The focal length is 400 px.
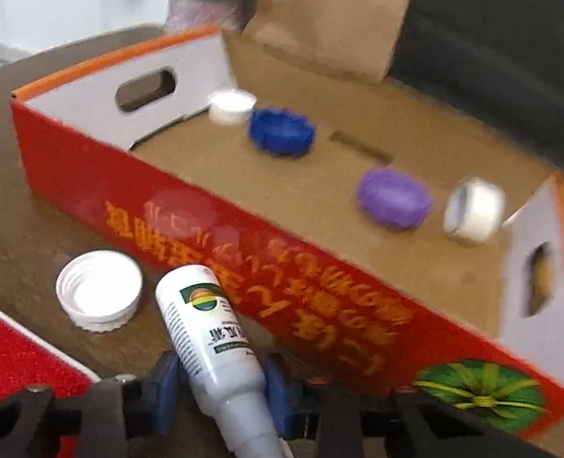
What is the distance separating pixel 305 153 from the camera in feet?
1.089

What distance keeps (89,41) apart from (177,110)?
0.316 meters

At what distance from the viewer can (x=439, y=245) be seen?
0.280m

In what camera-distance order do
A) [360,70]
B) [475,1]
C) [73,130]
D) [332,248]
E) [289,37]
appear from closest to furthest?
[73,130]
[332,248]
[475,1]
[360,70]
[289,37]

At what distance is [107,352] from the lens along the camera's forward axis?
0.551 ft

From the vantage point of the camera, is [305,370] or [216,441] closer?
[216,441]

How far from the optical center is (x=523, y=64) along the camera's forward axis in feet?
1.014

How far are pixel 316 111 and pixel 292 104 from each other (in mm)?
25

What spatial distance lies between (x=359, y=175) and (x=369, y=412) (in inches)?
10.08

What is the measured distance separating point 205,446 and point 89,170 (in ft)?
0.476

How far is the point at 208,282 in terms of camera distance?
15.9 centimetres

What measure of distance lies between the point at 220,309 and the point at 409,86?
1.108ft

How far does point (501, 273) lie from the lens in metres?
0.273

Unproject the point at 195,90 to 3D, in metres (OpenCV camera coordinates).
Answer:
(-0.074, -0.125, 0.340)

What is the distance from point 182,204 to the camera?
6.67 inches

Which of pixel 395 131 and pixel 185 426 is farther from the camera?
pixel 395 131

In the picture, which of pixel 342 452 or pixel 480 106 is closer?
pixel 342 452

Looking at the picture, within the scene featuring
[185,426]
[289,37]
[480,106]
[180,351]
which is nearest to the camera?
[180,351]

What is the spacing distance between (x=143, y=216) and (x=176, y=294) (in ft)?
0.198

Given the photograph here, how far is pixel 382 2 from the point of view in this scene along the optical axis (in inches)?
15.03

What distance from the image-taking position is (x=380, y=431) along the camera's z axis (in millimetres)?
86

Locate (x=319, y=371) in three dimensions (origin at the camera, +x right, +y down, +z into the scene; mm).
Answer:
(19, 67, 184)

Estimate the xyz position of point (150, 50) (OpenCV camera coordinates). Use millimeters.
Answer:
(-99, -144, 287)
